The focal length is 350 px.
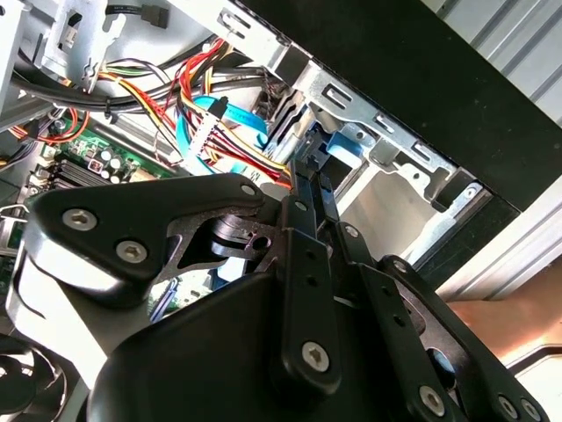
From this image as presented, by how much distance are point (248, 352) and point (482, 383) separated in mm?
58

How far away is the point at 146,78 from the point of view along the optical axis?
276 millimetres

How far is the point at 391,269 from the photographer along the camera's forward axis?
4.58 inches

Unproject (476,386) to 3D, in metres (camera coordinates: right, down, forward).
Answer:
(0.048, 0.043, 0.084)

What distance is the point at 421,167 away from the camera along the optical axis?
16.2 cm

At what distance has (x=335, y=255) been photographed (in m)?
0.117

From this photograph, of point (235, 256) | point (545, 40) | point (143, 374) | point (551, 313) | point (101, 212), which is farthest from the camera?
point (551, 313)

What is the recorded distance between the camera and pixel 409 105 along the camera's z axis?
134 mm

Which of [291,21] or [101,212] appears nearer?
[101,212]

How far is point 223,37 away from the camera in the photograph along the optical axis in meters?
0.126

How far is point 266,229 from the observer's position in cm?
11.4

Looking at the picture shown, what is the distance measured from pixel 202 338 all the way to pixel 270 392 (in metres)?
0.016

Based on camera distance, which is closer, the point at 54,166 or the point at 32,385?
the point at 54,166

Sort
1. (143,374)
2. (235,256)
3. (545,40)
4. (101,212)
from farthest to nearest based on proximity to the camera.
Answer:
(545,40), (235,256), (101,212), (143,374)

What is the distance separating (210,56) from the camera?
0.691ft

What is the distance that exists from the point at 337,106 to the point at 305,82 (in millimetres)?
16

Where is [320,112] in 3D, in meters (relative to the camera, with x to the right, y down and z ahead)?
(0.019, -0.046, 0.163)

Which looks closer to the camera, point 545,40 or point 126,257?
point 126,257

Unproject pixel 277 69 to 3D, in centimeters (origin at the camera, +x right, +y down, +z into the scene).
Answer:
(-0.1, -5.3, 13.3)

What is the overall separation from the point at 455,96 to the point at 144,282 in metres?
0.128

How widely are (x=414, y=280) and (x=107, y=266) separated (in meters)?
0.093

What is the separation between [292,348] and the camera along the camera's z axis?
2.53 inches

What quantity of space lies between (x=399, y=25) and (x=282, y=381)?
0.390 ft
